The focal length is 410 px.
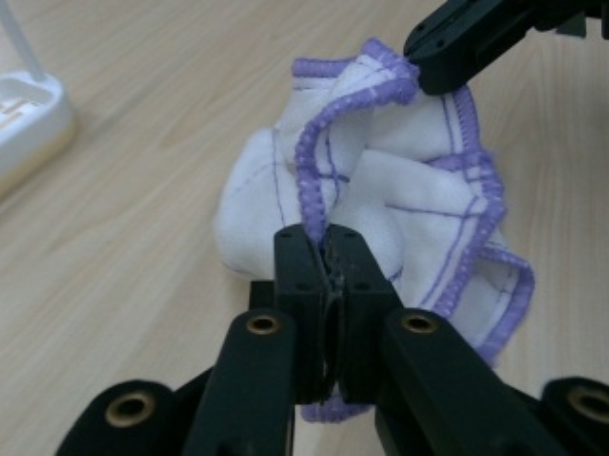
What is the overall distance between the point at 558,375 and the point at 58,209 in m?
0.239

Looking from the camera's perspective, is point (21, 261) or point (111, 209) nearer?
point (21, 261)

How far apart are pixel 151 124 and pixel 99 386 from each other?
0.165m

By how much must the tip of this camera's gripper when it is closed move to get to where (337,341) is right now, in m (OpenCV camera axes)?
(0.003, 0.015, -0.031)

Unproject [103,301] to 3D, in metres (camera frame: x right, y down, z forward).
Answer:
(-0.088, 0.032, 0.176)

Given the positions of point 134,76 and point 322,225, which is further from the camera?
point 134,76

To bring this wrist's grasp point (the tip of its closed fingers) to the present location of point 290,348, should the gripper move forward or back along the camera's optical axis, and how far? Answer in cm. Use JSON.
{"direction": "back", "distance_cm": 5.0}

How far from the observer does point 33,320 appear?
0.555ft

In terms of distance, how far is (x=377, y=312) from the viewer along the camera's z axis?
0.252 ft

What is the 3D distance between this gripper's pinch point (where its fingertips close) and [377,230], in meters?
0.029

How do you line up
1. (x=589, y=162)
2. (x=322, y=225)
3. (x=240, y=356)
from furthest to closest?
(x=589, y=162), (x=322, y=225), (x=240, y=356)

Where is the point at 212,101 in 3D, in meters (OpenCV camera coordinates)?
(-0.062, -0.084, 0.272)

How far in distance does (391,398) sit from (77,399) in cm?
13.1

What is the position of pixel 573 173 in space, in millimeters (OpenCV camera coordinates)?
(145, -29, 230)

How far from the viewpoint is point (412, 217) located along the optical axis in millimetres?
139

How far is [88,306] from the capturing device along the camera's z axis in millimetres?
174

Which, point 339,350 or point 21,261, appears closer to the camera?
point 339,350

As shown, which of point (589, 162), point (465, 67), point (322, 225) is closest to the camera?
point (322, 225)

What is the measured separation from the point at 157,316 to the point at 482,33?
0.166m

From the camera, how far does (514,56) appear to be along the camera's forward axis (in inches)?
12.05

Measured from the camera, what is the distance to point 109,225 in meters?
0.203

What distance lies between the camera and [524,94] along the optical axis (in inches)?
10.86

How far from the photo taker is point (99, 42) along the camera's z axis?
1.067 feet

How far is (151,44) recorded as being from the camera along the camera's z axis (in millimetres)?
322

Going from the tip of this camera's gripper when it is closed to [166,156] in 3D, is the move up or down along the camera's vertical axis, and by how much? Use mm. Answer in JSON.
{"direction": "up", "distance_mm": 49}

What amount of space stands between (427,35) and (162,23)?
272 millimetres

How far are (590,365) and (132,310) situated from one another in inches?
7.26
